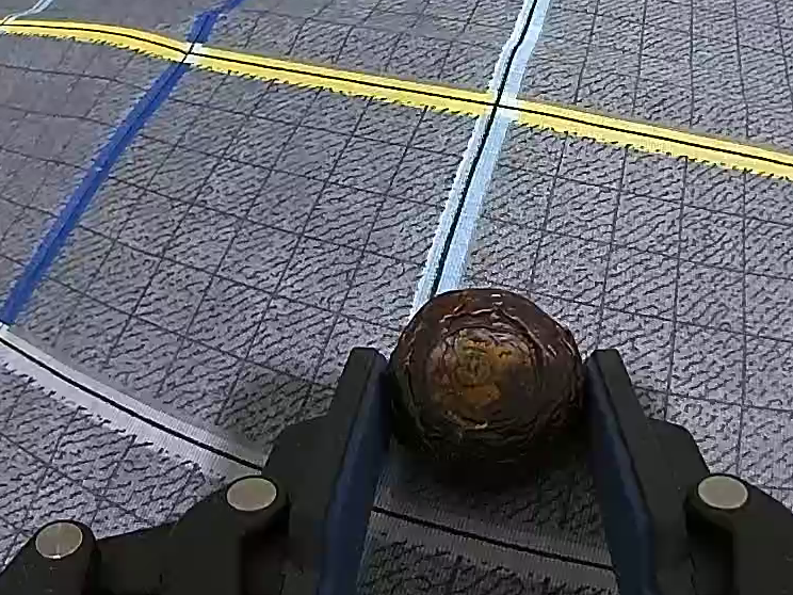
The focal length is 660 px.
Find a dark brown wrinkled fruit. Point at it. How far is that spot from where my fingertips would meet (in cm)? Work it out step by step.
Where the fingertips would meet: pixel (484, 382), depth ≈ 12.9 cm
Dark brown wrinkled fruit: pixel (486, 390), depth ≈ 10.5 cm
Forward = object depth - fingertip depth = 10.5 - 12.9 = -2.4 cm
Right of the fingertips ≈ 0.0 cm
Down from the fingertips ≈ -0.5 cm
Total distance = sqrt(forward^2 + right^2 + down^2) = sqrt((-2.4)^2 + 0.0^2 + (-0.5)^2) = 2.5 cm
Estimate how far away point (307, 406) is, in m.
0.12
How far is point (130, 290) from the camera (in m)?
0.14
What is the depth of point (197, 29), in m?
0.20
